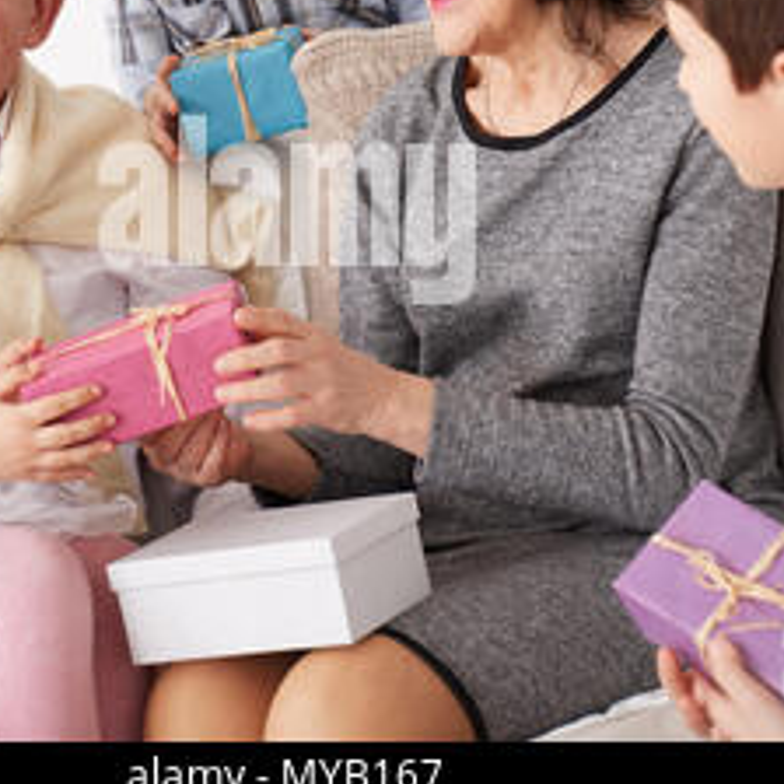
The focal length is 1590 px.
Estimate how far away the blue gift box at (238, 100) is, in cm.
208.6
